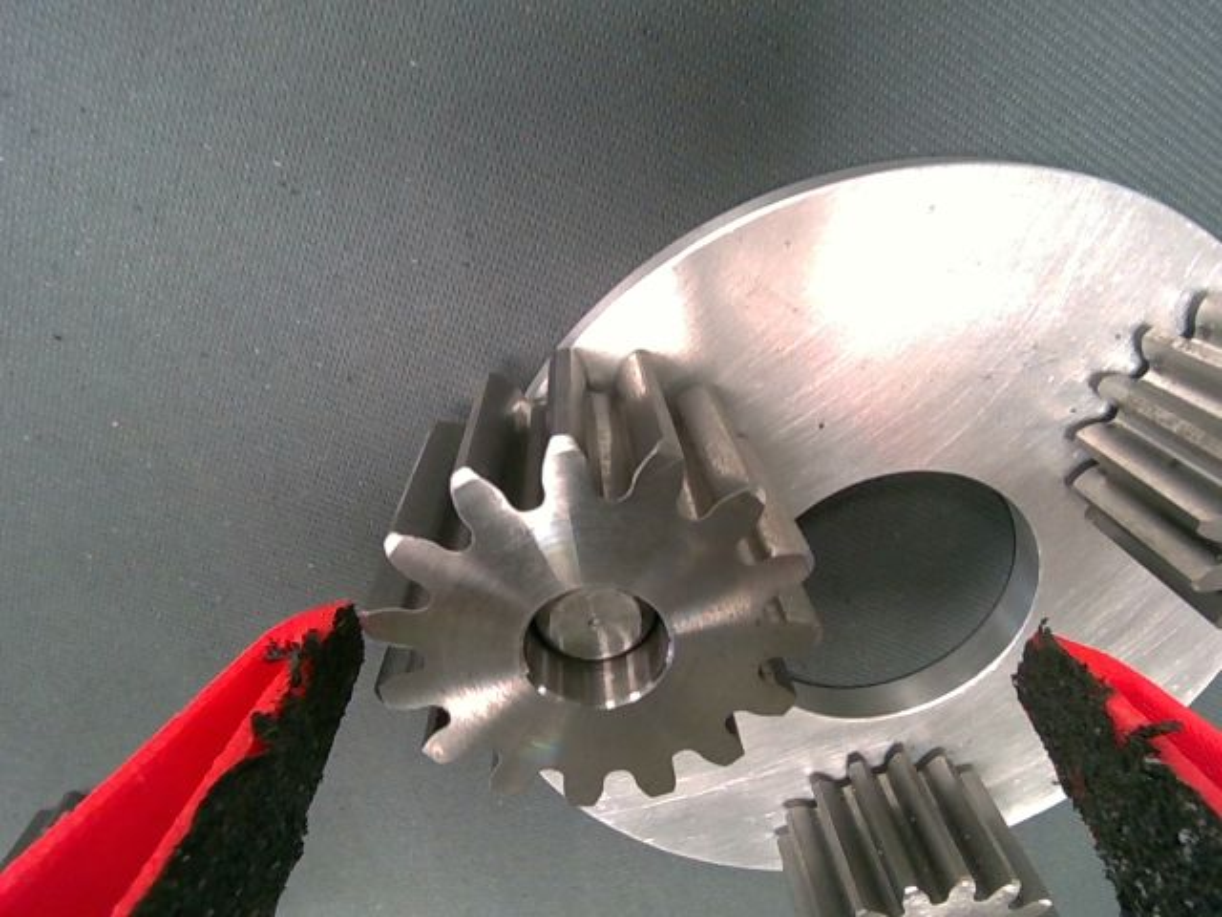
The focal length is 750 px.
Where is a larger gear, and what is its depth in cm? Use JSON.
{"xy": [608, 616], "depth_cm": 8.6}
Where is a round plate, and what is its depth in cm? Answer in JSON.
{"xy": [913, 316], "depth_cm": 10.0}
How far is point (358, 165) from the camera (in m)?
0.094
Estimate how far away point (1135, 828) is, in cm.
7.6
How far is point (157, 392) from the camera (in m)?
0.104
